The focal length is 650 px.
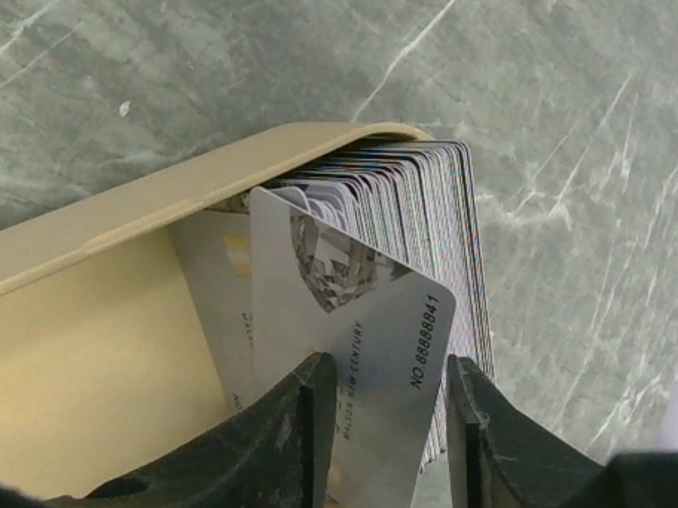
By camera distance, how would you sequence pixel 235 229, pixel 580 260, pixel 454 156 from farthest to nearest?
pixel 580 260 > pixel 454 156 > pixel 235 229

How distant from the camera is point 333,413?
0.493ft

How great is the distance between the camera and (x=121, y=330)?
17.2cm

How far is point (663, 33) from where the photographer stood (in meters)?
0.36

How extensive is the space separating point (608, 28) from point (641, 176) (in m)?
0.10

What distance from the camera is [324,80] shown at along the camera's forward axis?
8.17 inches

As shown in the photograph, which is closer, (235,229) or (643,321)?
(235,229)

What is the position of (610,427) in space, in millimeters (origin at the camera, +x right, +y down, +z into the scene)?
(180, 114, 404)

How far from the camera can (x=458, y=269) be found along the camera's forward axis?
0.18m

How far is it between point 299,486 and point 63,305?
77 millimetres

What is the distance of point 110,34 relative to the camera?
0.16 meters

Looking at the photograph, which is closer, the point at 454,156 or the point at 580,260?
the point at 454,156

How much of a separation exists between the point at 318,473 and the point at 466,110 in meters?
0.17

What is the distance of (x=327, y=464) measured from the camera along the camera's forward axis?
5.94 inches

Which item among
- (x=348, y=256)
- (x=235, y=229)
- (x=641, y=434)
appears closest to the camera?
(x=348, y=256)

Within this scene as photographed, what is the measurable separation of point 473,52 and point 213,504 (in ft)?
0.72

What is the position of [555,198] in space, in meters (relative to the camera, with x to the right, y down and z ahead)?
(0.107, -0.028, 0.310)

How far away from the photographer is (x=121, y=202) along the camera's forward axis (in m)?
0.15

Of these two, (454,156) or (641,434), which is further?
(641,434)

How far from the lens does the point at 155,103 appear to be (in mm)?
173

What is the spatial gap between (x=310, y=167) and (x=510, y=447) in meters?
0.10

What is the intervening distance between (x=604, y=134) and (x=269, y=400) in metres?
0.28

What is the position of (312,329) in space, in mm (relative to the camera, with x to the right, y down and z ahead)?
(-5, 17, 145)
